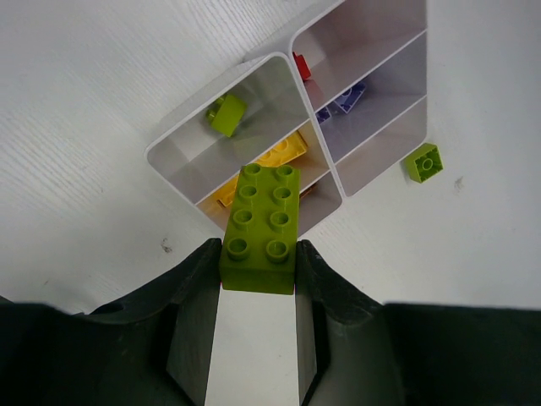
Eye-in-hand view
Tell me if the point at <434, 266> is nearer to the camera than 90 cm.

yes

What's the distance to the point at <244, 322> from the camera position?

39.4 cm.

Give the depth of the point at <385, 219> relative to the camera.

It's about 39.9 cm away.

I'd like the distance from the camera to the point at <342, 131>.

Close to 28.7 cm.

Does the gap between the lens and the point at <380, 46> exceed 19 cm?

yes

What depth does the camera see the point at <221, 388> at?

42.0 cm, roughly.

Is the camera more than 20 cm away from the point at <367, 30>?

yes

